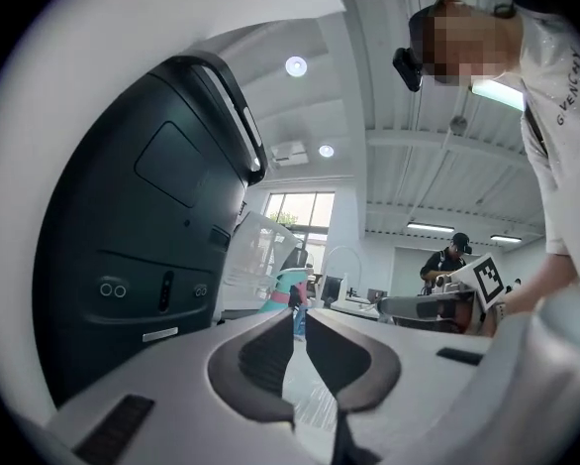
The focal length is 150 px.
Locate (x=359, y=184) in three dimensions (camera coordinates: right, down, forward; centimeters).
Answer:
(117.9, -82.0, 233.6)

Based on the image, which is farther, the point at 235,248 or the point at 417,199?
the point at 417,199

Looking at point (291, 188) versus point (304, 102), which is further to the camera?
point (291, 188)

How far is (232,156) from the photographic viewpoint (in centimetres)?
40.5

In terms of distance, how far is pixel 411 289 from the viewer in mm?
3525

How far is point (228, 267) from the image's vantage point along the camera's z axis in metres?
0.669

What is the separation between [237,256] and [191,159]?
0.499 metres

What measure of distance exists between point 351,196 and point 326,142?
208.6 cm

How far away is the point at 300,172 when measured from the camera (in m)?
5.620

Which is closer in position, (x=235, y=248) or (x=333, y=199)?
(x=235, y=248)

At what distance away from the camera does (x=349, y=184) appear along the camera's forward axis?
5231 millimetres

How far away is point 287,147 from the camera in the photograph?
195.81 inches

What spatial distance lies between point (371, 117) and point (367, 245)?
3825 mm

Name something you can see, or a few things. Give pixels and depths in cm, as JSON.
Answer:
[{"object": "spray bottle", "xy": [281, 289], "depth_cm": 23.9}]

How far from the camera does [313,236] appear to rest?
5380 millimetres

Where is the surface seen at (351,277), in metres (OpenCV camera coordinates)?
(1.938, 1.400, 4.340)

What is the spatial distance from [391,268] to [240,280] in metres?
4.702

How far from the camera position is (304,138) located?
4.466 meters
